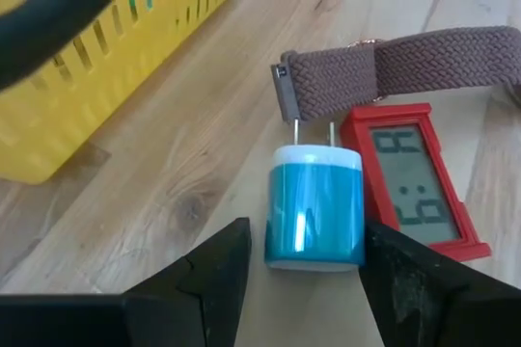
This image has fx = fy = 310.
If the red digital clock near x=414, y=183 tows the blue charger plug near x=315, y=208 behind it, which way is the pair heading in the image, left or right? -> right
If a vertical line through the gripper splits the frame and I delete the piece holding the red digital clock near x=414, y=183, is it the right or left piece that gets deleted? -> right
